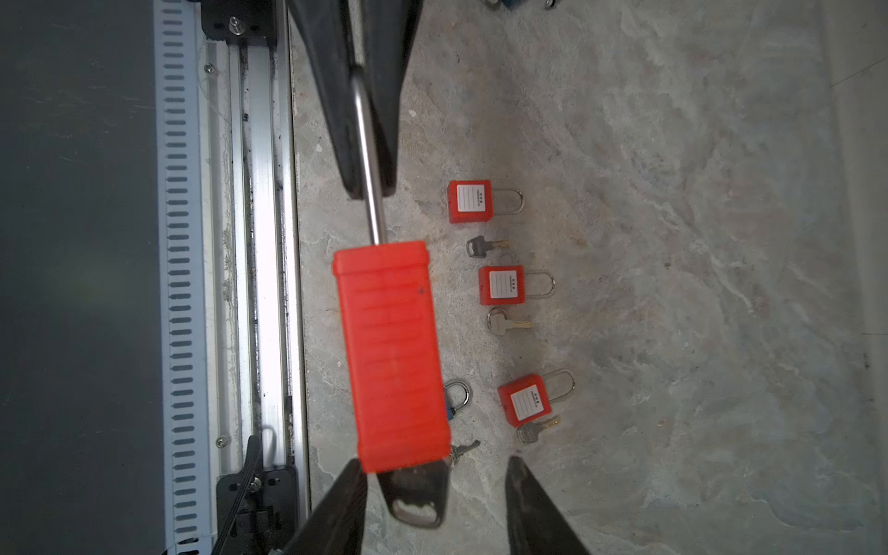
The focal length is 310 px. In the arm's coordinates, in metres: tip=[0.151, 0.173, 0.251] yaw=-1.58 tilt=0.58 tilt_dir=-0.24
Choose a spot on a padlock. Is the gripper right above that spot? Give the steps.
Padlock: at (525, 399)
Spot straight below the gripper: (424, 478)
Gap right in the image ≈ 0.141 m
Gap up in the image ≈ -0.028 m, after correcting for the viewing angle (in raw pixels, the point is above the landing spot)
Image right, in the arm's axes = (cos(yaw), sin(yaw)) = (cos(-1.58), sin(-1.58)) = (-0.009, -1.000)
Image up, in the arm's axes = (-sin(yaw), cos(yaw)) = (1.000, -0.009)
Move = gap right * image right + gap up * image up = 0.141 * (-0.009, -1.000) + (-0.028) * (1.000, -0.009) = (-0.029, -0.141) m
Goal = tip + move = (0.151, 0.173) + (-0.029, -0.141) = (0.122, 0.032) m
Length of the move = sqrt((-0.029)^2 + (-0.141)^2) = 0.144 m
Lined up (within 0.02 m)? 0.144 >= 0.02, so no
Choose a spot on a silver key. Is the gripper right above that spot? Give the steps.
Silver key: at (497, 322)
Spot straight below the gripper: (424, 478)
Gap right in the image ≈ 0.119 m
Gap up in the image ≈ 0.049 m
Image right, in the arm's axes = (cos(yaw), sin(yaw)) = (cos(-1.58), sin(-1.58)) = (-0.009, -1.000)
Image up, in the arm's axes = (-sin(yaw), cos(yaw)) = (1.000, -0.009)
Move = gap right * image right + gap up * image up = 0.119 * (-0.009, -1.000) + 0.049 * (1.000, -0.009) = (0.048, -0.119) m
Goal = tip + move = (0.151, 0.173) + (0.048, -0.119) = (0.199, 0.054) m
Length of the move = sqrt(0.048^2 + (-0.119)^2) = 0.128 m
Lined up (within 0.02 m)? 0.128 >= 0.02, so no
